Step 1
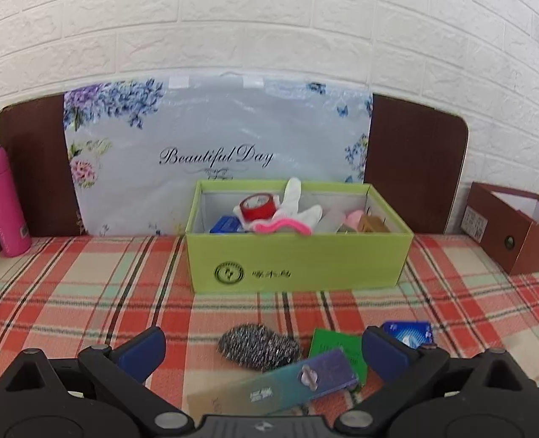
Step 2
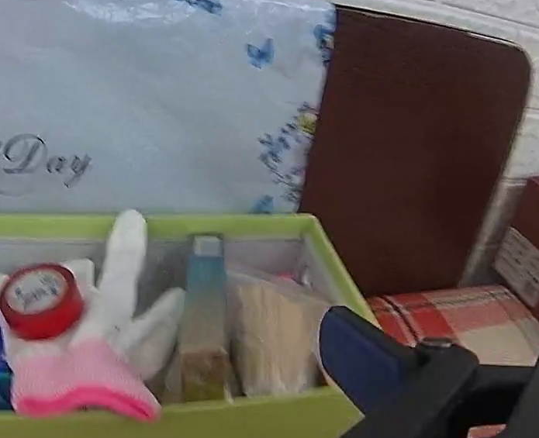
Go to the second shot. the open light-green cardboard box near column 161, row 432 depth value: 271 mm
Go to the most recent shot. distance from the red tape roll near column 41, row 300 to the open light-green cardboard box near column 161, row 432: 101 mm
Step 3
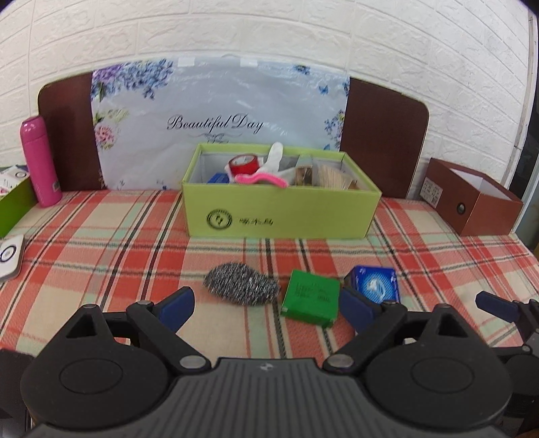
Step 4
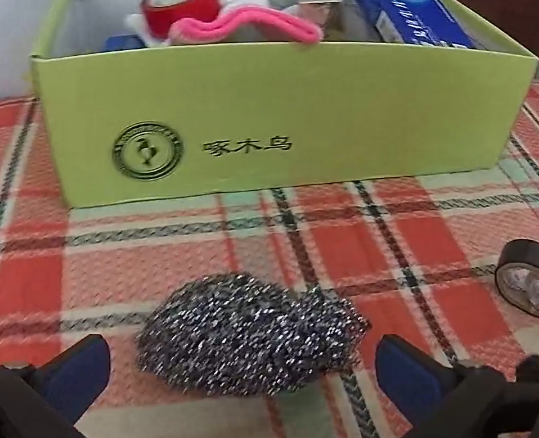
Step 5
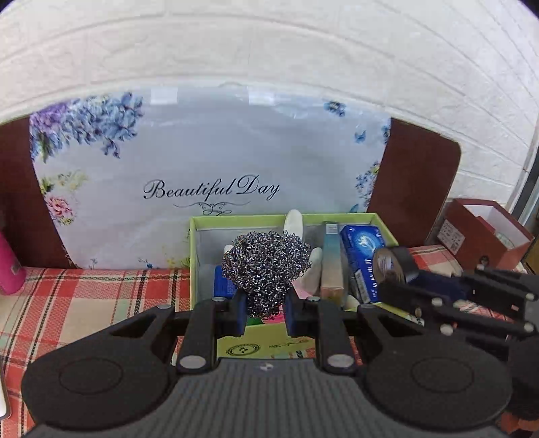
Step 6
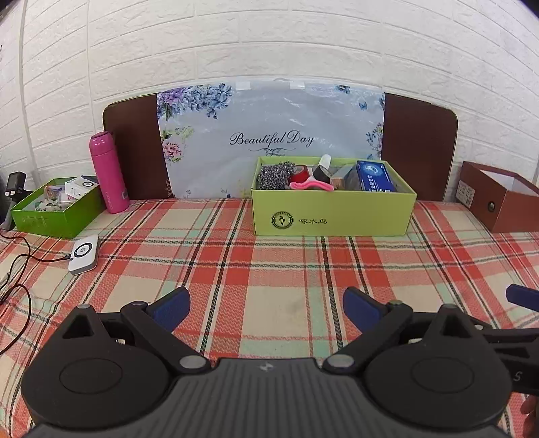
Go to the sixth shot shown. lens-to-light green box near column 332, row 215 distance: 401 mm
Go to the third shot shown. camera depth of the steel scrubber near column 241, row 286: 253 mm
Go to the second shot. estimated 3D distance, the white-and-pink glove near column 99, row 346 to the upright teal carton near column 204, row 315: 63 mm
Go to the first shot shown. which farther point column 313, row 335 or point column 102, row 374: point column 313, row 335
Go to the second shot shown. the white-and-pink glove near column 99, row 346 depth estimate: 283 mm
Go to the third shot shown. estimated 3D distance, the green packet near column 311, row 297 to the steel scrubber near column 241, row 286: 79 mm
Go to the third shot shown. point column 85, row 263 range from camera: 284 mm
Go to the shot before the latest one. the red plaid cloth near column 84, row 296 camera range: 286 mm
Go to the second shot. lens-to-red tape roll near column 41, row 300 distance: 301 mm
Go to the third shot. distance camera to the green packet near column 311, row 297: 267 mm
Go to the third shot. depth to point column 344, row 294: 129 mm
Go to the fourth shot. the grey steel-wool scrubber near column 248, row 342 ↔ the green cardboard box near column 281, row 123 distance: 121 mm
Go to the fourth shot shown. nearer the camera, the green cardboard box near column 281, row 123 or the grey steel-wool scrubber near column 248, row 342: the grey steel-wool scrubber
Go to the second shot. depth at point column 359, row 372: 124 mm
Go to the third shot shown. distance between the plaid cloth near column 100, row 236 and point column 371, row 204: 418 mm
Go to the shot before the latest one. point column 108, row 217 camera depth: 291 mm
